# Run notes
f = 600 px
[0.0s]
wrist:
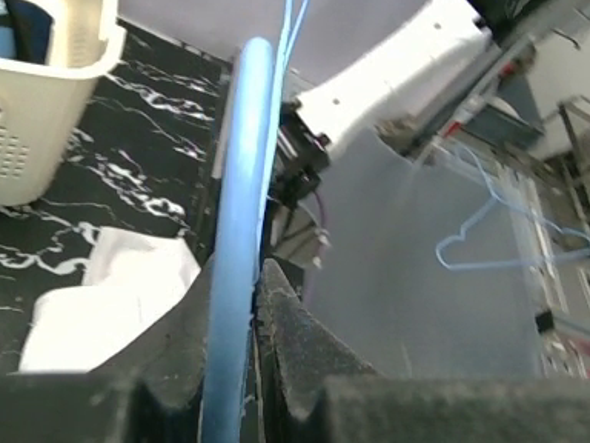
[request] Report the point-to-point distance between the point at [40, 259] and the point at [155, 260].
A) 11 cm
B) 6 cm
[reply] A
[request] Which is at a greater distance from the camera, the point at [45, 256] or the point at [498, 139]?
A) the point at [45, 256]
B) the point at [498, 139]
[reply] B
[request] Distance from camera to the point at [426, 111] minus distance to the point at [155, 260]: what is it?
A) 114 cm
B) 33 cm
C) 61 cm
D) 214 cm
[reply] B
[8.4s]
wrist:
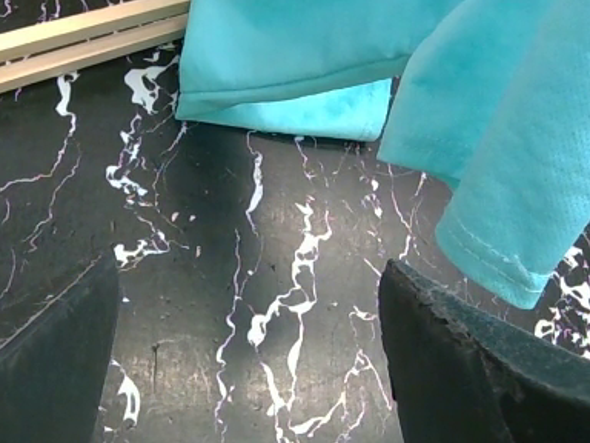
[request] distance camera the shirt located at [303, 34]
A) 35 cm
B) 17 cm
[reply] A
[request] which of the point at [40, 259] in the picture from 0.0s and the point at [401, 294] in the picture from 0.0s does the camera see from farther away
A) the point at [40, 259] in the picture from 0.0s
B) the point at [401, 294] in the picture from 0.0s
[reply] B
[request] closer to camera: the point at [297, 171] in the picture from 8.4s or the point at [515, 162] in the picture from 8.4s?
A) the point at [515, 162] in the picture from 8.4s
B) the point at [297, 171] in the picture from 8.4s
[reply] A
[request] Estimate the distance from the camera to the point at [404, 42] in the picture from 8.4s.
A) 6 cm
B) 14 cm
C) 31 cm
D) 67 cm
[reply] C
